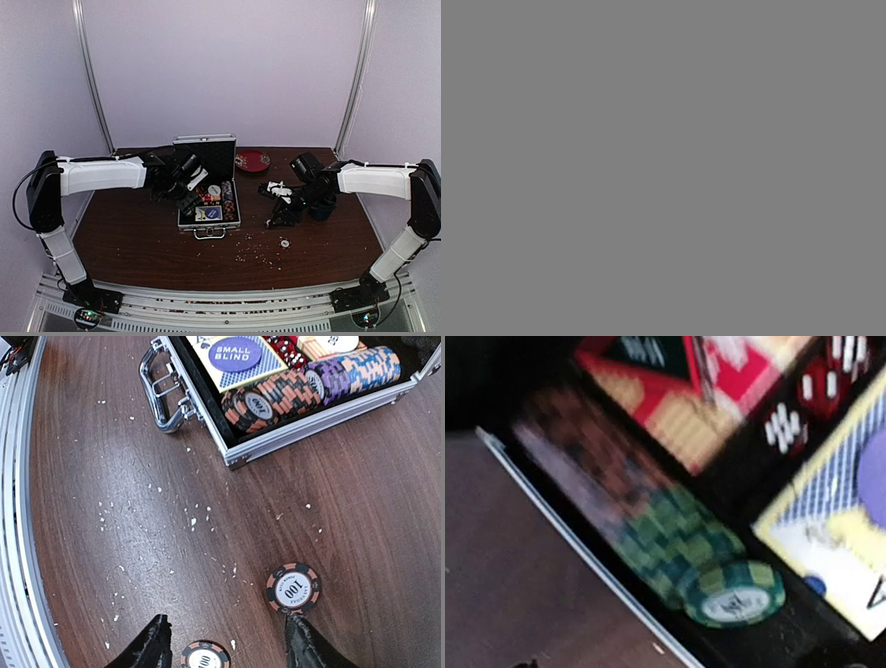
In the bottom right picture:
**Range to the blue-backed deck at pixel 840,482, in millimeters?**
165 mm

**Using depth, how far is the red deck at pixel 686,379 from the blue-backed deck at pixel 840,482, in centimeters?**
7.0 cm

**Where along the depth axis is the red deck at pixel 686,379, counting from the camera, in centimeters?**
17.7 cm

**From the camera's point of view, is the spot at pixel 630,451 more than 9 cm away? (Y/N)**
Y

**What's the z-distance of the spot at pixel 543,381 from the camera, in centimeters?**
20.0 cm

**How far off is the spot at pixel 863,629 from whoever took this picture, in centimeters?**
16.5 cm

